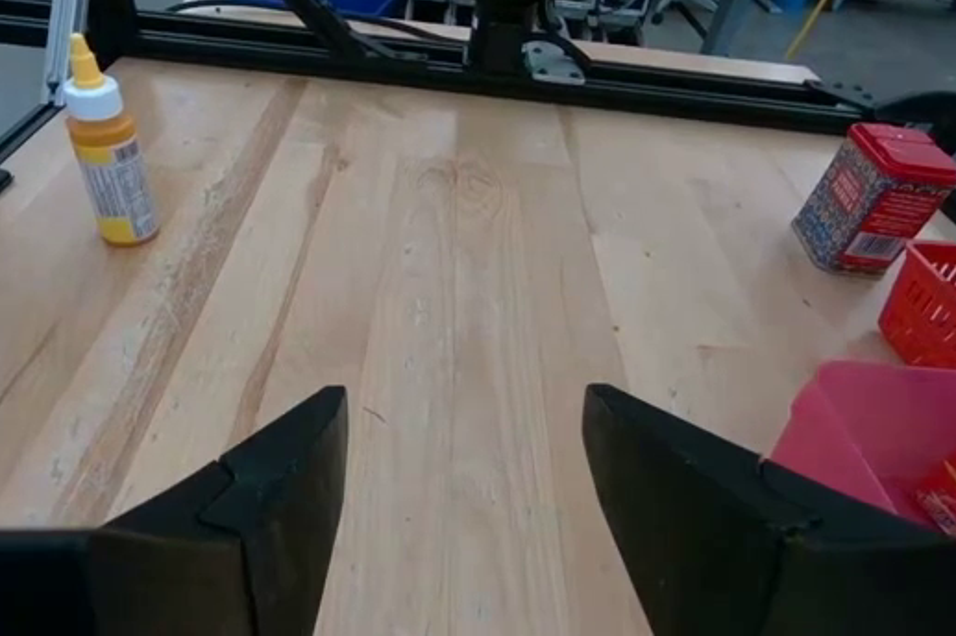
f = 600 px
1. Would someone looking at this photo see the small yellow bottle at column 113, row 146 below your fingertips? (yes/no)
no
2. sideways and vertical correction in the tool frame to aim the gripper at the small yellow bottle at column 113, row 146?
left 6.7 in; up 1.0 in
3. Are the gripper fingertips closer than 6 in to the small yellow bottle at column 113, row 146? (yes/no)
no
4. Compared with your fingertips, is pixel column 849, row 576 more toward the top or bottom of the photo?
bottom
